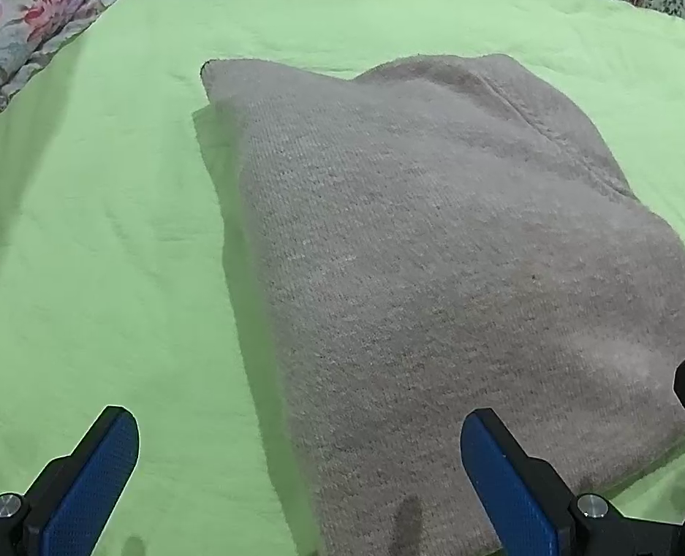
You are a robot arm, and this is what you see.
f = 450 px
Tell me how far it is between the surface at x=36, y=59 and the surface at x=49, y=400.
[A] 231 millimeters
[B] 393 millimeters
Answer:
B
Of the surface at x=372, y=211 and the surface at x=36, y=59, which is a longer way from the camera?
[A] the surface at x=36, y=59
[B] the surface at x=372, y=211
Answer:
A
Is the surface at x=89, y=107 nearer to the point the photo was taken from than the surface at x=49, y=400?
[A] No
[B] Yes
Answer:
A
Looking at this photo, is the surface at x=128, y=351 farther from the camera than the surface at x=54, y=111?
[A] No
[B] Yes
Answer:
A
